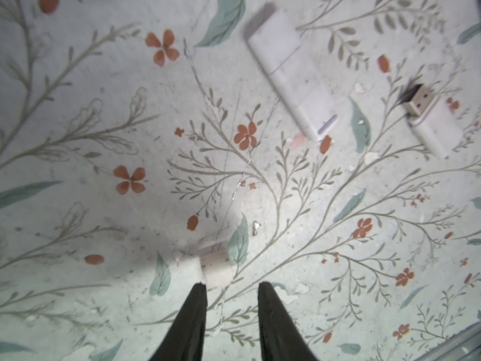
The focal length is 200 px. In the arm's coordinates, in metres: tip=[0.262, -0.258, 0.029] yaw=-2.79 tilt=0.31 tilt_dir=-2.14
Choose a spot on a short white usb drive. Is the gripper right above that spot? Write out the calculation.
Short white usb drive: pixel (282, 55)
Spot straight below the gripper: (228, 261)
Offset right in the image ≈ 0.026 m
Offset up in the image ≈ 0.100 m
Image right, in the arm's axes = (cos(yaw), sin(yaw)) = (cos(-2.79), sin(-2.79)) = (-0.939, -0.344)
Image up, in the arm's axes = (-sin(yaw), cos(yaw)) = (0.344, -0.939)
Move = offset right * image right + offset up * image up = 0.026 * (-0.939, -0.344) + 0.100 * (0.344, -0.939) = (0.010, -0.103) m
New position = tip + move = (0.262, -0.258) + (0.010, -0.103) = (0.272, -0.361) m
Distance to move = sqrt(0.010^2 + (-0.103)^2) = 0.103 m
Lined up (within 0.02 m)? 0.103 >= 0.02, so no
